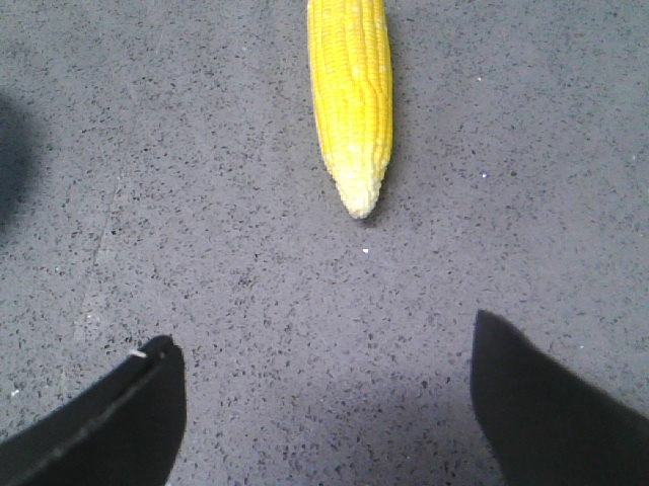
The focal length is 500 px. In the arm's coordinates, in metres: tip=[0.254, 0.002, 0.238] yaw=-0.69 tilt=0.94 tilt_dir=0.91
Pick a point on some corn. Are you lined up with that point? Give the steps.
Corn: at (348, 29)
Going straight down, the gripper lands at: (349, 459)
Error right in the picture ≈ 0.011 m
Error up in the picture ≈ 0.227 m
Picture right, in the arm's axes = (cos(yaw), sin(yaw)) = (cos(-0.69), sin(-0.69)) = (0.771, -0.637)
Picture up, in the arm's axes = (-sin(yaw), cos(yaw)) = (0.637, 0.771)
Move = error right × picture right + error up × picture up = 0.011 × (0.771, -0.637) + 0.227 × (0.637, 0.771) = (0.153, 0.168) m
Target = tip + move = (0.254, 0.002) + (0.153, 0.168) = (0.407, 0.170) m
Distance to move = √(0.153² + 0.168²) = 0.227 m
Lined up (within 0.02 m)? 0.227 ≥ 0.02, so no
